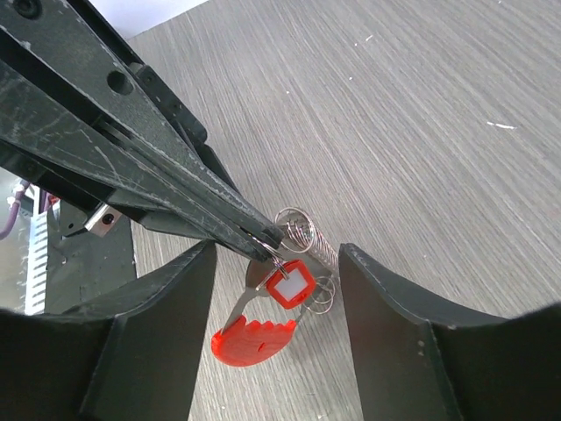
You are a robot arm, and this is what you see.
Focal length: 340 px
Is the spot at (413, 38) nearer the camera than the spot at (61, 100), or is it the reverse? the spot at (61, 100)
